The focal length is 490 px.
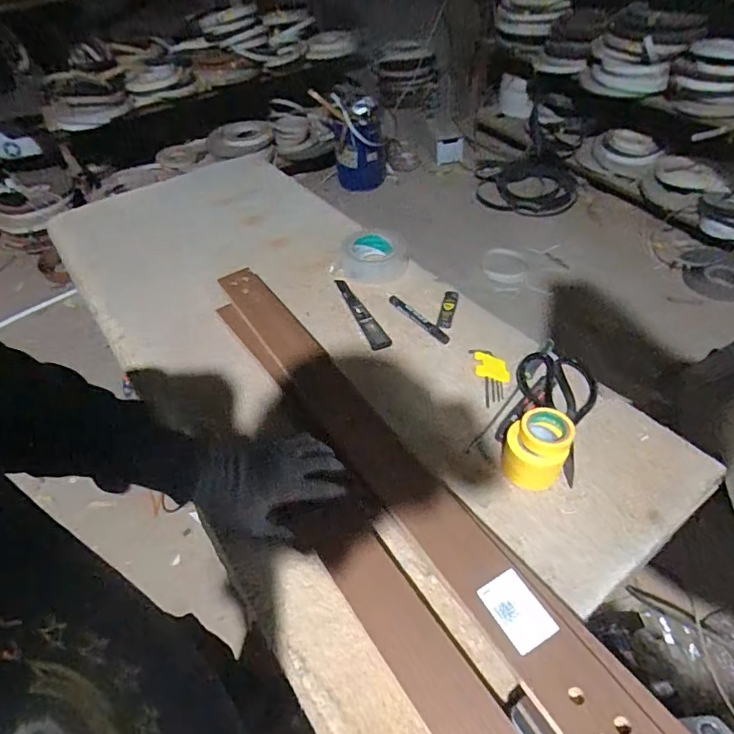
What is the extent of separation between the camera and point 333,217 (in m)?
0.964

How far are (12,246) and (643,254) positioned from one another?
111.94 inches

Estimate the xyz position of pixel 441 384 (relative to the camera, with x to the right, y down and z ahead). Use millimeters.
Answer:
(103, 24, 673)

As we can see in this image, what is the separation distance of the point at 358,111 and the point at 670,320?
1.710 m

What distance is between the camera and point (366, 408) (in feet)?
1.949

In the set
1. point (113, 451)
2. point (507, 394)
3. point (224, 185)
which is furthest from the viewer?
point (224, 185)

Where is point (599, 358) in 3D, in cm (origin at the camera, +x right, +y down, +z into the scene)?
(102.0, -3.6, 216.7)

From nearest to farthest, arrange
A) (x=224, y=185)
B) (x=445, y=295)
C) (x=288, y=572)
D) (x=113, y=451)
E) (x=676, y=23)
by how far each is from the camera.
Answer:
(x=113, y=451)
(x=288, y=572)
(x=445, y=295)
(x=224, y=185)
(x=676, y=23)

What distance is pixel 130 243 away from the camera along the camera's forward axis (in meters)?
1.056

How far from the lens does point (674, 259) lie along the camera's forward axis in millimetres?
2191

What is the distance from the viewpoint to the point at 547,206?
2526 mm

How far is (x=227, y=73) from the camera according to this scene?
7.266 ft

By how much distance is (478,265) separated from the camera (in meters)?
2.244

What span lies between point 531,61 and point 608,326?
137.9 centimetres

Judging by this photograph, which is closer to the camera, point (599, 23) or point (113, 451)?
point (113, 451)

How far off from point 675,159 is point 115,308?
231.6cm

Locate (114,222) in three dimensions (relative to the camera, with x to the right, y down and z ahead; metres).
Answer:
(-0.525, -0.298, 1.016)

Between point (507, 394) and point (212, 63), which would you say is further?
point (212, 63)

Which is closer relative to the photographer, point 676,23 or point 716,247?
point 676,23

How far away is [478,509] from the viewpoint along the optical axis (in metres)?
0.543

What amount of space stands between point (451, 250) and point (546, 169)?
2.368 ft

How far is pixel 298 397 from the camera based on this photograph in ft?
2.077

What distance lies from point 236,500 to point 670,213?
247.4 centimetres
